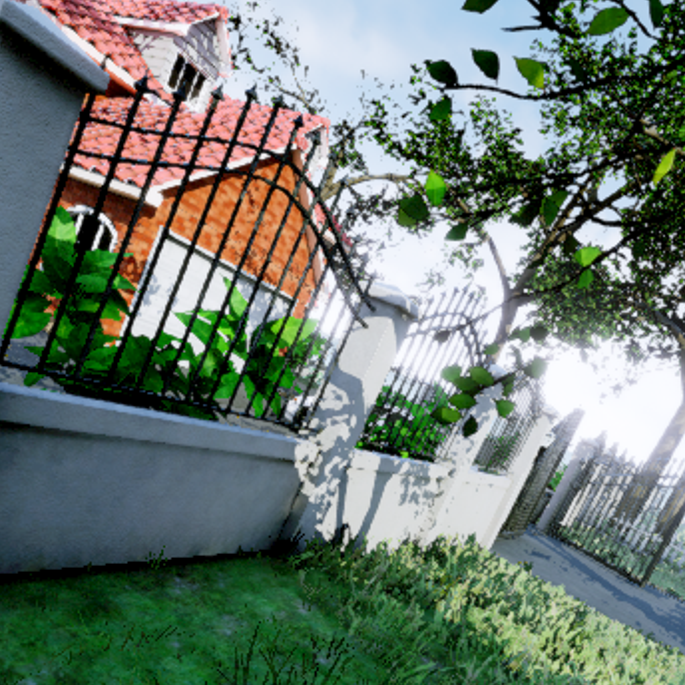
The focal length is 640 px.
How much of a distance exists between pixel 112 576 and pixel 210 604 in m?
0.60

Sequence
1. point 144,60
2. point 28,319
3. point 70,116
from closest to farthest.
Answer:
1. point 70,116
2. point 28,319
3. point 144,60

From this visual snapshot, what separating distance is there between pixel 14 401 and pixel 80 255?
2.31 feet

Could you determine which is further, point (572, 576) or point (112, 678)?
point (572, 576)

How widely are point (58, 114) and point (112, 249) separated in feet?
35.2

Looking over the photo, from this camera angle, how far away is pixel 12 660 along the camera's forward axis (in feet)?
7.61

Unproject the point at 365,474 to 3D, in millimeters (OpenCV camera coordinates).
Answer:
(203, 1285, 5961)

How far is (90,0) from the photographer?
730 inches

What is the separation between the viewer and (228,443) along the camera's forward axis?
4033 mm

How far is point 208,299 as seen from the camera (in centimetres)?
1455

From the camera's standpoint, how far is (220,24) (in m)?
19.7

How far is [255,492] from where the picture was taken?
4.53 metres

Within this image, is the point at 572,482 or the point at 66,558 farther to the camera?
the point at 572,482

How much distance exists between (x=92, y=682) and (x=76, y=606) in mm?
593

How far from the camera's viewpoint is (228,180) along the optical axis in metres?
13.8

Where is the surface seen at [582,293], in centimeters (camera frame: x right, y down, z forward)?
(776, -137, 2220)

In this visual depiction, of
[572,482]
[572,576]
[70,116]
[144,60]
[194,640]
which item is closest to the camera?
[70,116]

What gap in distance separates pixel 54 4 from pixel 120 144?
1575cm

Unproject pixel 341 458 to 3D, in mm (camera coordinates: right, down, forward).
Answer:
(-21, 983, 5171)

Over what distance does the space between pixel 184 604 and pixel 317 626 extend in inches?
38.1

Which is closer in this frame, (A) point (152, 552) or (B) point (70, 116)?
(B) point (70, 116)

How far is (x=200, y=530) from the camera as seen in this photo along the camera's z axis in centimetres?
413

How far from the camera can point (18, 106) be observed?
2289 millimetres
